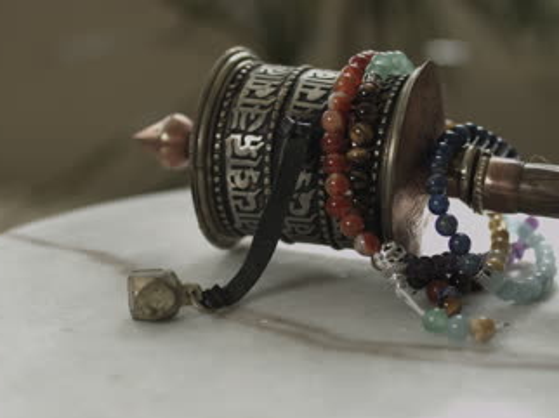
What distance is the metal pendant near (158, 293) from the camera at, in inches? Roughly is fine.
20 in
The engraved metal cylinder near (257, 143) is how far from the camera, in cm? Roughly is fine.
53 cm
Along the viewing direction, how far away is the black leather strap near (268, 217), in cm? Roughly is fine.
52 cm
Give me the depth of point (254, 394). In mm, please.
459 mm
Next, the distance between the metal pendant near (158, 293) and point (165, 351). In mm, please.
26 mm
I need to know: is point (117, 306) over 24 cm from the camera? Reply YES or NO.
YES
